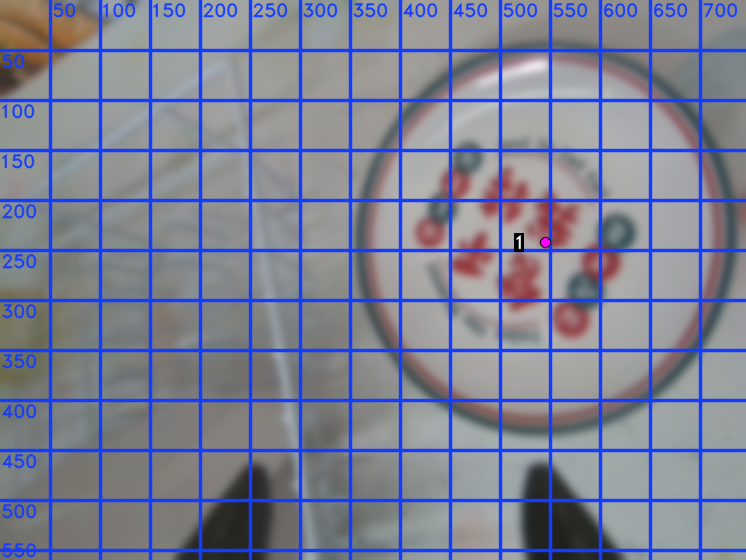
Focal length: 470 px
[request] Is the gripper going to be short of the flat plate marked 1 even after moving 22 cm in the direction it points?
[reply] No
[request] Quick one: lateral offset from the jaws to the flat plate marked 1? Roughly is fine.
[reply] Right: 9 cm
